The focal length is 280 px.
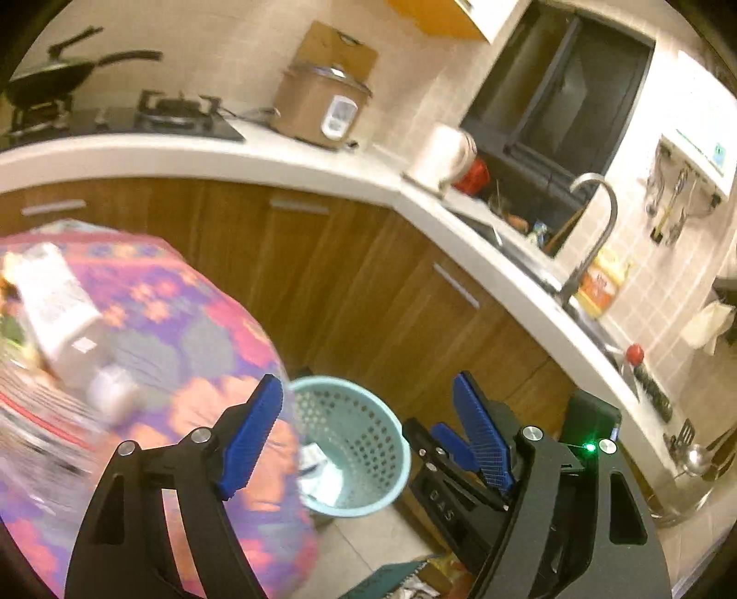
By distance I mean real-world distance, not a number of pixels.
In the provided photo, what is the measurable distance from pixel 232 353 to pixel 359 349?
62.4 centimetres

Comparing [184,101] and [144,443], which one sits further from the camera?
[184,101]

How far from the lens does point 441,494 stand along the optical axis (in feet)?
0.373

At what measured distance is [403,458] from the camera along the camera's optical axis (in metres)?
0.456

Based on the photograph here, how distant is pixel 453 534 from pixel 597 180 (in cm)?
86.9

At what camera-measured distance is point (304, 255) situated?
2.182 feet

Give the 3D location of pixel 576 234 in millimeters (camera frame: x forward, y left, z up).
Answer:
(815, -765, 260)

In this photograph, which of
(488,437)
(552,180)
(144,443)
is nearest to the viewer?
(488,437)

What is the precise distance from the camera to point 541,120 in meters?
0.873

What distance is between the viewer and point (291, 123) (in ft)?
2.164

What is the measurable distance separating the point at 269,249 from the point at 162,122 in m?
0.396

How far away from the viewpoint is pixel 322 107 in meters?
0.629

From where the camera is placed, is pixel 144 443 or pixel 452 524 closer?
pixel 452 524

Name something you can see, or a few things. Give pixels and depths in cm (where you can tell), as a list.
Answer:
- small whitish blob (113, 391)
- white rectangular carton (56, 304)
- gas hob (46, 126)
- pink-purple floral cloth (194, 331): 23.3 cm

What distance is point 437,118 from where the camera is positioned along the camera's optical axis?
101.4cm

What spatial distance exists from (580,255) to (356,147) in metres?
0.988

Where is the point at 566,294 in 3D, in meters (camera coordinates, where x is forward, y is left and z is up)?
(0.727, -0.617, 0.033)

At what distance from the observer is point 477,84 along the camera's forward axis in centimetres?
95.1
